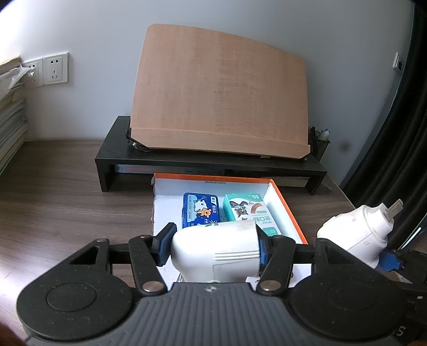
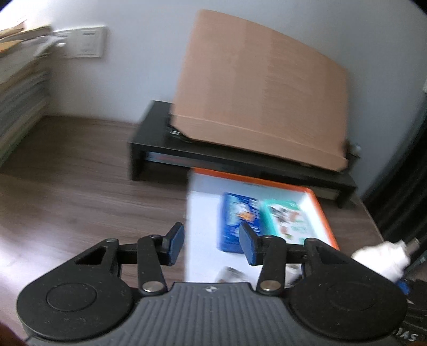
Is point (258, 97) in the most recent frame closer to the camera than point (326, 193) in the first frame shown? yes
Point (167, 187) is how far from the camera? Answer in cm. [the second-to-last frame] about 35.1 cm
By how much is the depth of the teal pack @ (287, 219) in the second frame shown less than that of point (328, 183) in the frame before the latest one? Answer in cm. 22.2 cm
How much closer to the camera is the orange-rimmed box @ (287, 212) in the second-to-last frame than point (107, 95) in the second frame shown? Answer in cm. 9.1 cm
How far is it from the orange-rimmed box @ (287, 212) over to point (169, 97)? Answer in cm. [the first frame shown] about 29.7 cm
